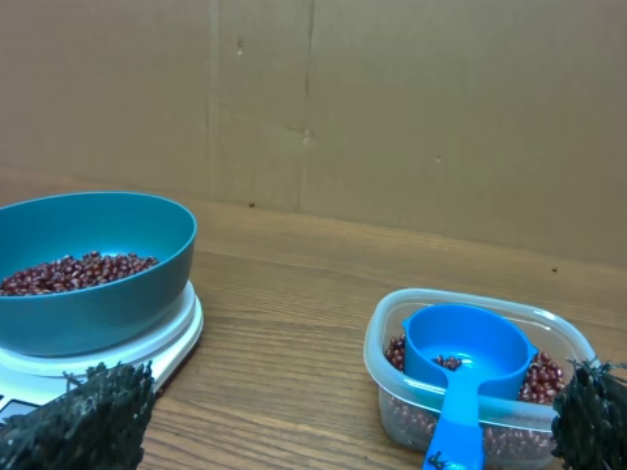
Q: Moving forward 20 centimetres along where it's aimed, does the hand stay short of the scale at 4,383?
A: Nope
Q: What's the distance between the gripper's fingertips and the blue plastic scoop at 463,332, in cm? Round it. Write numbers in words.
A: Twenty-six centimetres
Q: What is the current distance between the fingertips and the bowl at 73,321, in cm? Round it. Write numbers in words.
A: Twenty-five centimetres
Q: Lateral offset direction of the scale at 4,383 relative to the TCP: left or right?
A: Left
